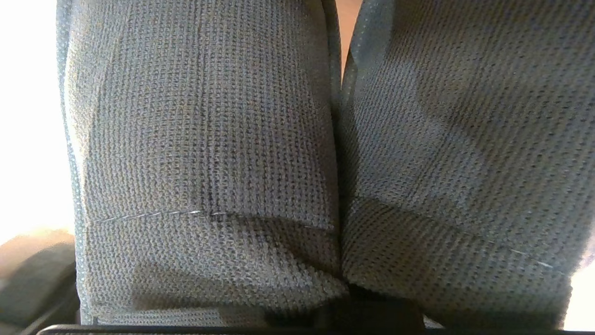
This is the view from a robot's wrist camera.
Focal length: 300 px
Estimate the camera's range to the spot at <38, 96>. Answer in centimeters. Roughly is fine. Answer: Roughly 37 centimetres from the viewpoint.
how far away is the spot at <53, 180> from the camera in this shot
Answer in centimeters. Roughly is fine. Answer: 41 centimetres from the camera.
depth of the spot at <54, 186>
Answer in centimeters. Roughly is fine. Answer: Somewhere near 42 centimetres.
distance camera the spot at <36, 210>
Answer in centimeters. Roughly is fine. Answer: It's 43 centimetres away.
